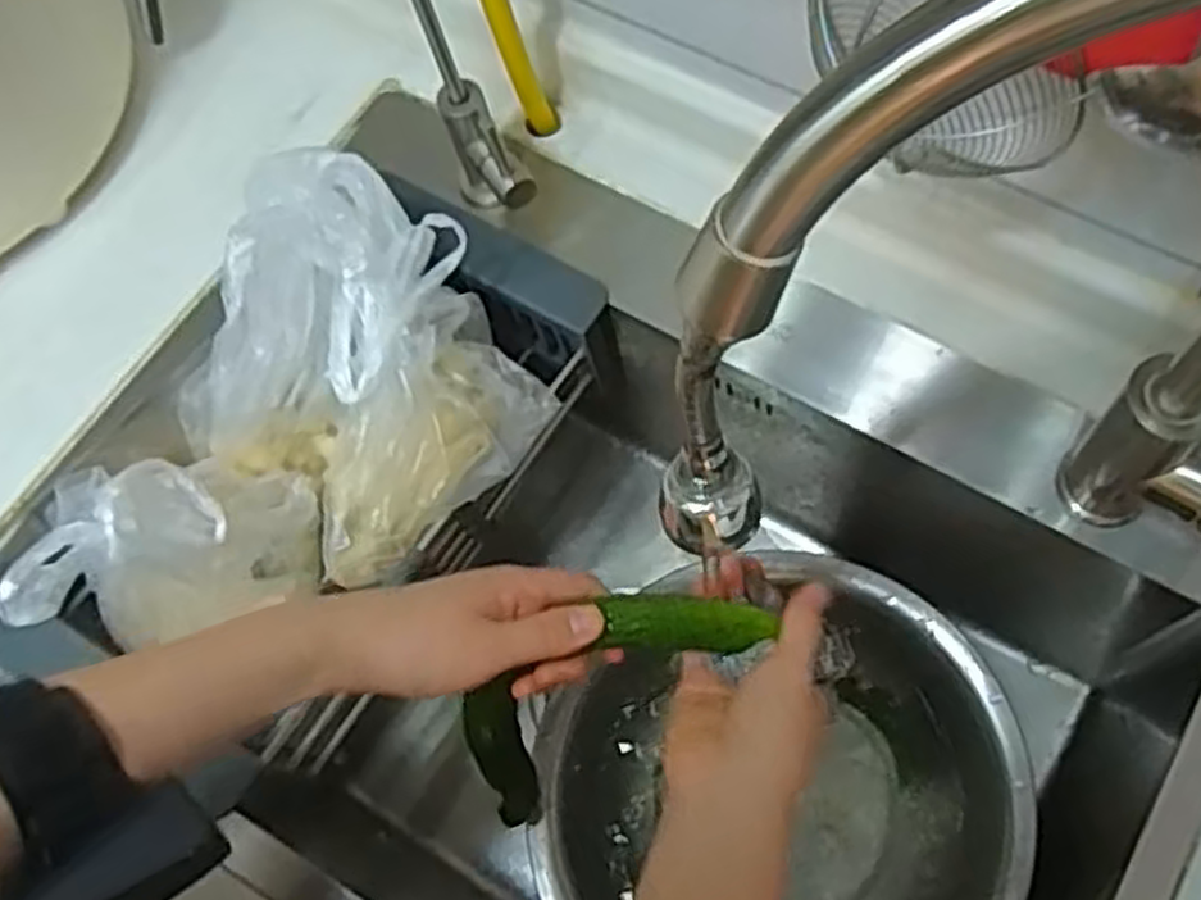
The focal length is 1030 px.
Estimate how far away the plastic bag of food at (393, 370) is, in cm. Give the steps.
Edges: (247, 186), (521, 461)
Real span ≈ 22.2 cm
Span in the image = √((521 - 247)² + (461 - 186)²) = 388 px
Depth = focal length · real span / span in the image = 1030 · 22.2 / 388 = 58.9 cm
